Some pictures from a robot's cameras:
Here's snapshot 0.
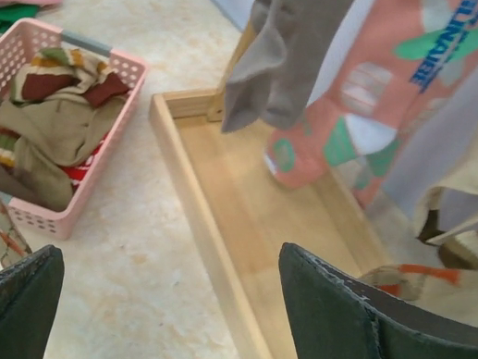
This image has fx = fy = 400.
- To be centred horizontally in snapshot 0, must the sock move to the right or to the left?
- Left
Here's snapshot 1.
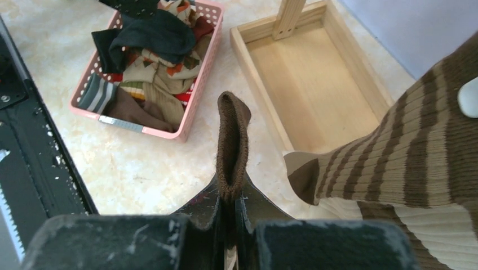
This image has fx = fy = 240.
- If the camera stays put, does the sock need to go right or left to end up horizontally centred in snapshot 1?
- Right
